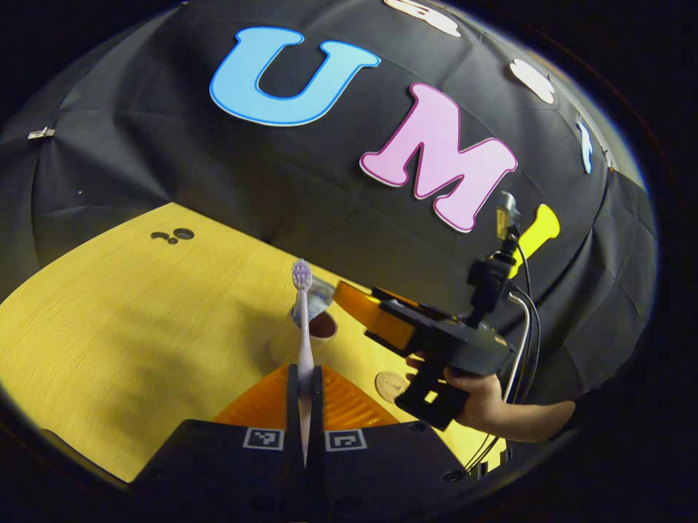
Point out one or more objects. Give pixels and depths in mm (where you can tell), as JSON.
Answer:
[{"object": "round tan coaster", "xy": [390, 385], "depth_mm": 394}, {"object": "toothpaste tube", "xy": [320, 294]}, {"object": "white toothbrush", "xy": [302, 319]}, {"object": "yellow wooden desk", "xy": [134, 327], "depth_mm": 208}]

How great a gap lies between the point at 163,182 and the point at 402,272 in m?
0.730

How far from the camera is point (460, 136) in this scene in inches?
15.97

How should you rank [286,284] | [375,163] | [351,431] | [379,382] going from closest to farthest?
[351,431] → [379,382] → [375,163] → [286,284]

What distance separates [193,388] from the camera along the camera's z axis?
200 mm

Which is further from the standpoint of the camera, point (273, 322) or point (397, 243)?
point (397, 243)

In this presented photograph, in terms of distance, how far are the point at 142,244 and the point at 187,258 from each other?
11.2 cm

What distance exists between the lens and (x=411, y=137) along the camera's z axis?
411mm

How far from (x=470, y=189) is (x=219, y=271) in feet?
2.004

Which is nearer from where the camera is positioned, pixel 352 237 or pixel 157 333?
pixel 157 333

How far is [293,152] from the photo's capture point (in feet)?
1.414

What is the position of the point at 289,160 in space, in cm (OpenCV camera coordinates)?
(-11.9, -24.7, 44.2)

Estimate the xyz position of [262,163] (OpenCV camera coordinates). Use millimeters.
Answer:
(-181, -247, 444)

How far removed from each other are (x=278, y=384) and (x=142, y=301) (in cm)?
31.8

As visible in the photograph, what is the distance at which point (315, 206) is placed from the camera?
525mm

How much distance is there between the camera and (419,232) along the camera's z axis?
0.575 metres

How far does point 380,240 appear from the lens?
592 mm

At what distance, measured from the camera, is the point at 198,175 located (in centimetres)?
44.8
